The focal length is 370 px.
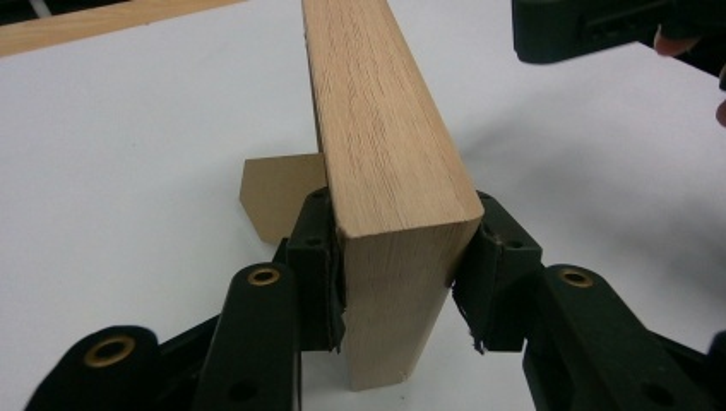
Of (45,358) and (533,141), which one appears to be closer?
(45,358)

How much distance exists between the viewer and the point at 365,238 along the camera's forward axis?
6.1cm

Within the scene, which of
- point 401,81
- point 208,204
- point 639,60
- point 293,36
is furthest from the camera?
point 639,60

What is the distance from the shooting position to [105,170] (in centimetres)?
21.5

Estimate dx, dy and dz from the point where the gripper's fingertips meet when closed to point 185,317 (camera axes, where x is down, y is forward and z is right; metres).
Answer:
(0.045, 0.055, -0.090)

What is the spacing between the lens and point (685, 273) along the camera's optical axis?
216 millimetres

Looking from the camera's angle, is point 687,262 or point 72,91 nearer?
point 687,262

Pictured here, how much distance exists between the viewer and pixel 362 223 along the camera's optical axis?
6.2 centimetres

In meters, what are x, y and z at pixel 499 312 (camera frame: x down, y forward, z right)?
(0.020, 0.069, 0.026)

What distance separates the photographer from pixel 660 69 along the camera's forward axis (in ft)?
1.202

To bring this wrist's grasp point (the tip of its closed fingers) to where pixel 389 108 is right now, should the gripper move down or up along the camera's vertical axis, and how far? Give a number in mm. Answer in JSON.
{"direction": "up", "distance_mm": 27}

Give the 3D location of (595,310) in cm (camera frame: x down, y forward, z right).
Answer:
(1.6, 5.7, 3.6)

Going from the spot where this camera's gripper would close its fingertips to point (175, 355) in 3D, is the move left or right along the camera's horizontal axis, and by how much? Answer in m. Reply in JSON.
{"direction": "left", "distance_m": 0.043}

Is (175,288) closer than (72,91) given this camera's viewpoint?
Yes

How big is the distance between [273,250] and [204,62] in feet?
0.613

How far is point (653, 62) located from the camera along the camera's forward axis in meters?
0.372

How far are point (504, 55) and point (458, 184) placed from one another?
1.088ft

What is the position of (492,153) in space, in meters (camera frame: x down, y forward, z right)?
(-0.036, 0.259, 0.092)

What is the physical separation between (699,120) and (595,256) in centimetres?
21.2

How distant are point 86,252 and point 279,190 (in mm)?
101

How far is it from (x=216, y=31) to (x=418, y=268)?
33.1 cm

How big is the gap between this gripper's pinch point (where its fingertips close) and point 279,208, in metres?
0.090

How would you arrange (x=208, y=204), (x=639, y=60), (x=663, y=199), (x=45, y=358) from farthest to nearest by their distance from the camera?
(x=639, y=60) > (x=663, y=199) > (x=208, y=204) > (x=45, y=358)

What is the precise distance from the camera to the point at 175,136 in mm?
238

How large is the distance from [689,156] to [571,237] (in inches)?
6.05

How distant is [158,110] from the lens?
0.827 feet

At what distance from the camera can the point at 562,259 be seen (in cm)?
21.2
